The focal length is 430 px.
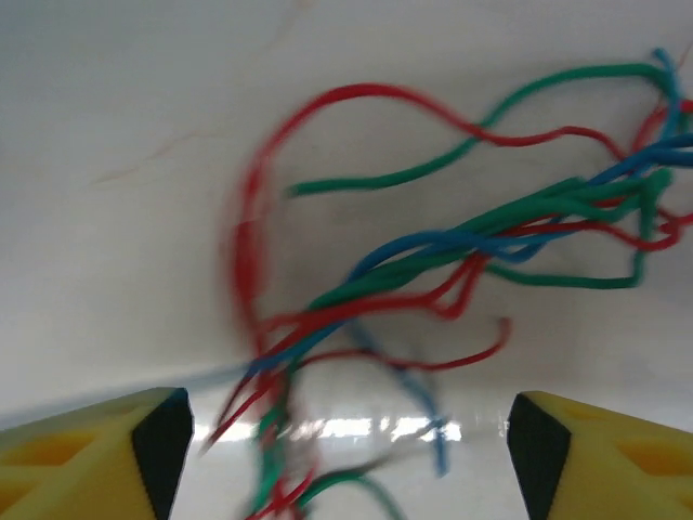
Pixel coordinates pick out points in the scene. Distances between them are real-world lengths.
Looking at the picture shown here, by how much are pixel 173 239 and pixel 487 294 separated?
0.312ft

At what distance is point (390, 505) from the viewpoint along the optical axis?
0.431 ft

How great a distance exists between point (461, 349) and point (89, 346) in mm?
116

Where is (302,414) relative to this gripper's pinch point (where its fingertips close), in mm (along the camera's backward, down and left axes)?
(-37, 14, 14)

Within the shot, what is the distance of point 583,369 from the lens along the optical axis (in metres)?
0.124

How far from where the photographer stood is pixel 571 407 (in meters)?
0.082

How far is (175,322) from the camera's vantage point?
13.1 centimetres

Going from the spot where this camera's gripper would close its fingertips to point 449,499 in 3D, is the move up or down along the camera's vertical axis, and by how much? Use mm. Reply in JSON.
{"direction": "down", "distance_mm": 40}

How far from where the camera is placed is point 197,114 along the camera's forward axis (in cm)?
12.5

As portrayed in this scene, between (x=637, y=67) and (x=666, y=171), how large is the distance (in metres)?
0.030

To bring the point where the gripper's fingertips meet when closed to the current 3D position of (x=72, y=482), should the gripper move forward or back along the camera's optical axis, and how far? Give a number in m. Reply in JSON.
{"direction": "back", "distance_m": 0.034}

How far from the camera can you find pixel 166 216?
12.9 cm

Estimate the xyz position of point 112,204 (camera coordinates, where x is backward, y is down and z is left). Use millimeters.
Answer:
(-129, -17, 71)

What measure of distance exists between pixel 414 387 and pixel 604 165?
0.084 metres

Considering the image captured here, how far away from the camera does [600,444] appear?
0.225 feet

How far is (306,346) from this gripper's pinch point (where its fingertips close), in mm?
38

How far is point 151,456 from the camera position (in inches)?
3.22

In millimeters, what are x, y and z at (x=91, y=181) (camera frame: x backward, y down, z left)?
(-129, -24, 77)

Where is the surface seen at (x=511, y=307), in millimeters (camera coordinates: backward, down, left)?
(-124, 14, -49)

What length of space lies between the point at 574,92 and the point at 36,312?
0.175 metres

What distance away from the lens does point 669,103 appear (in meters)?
0.116
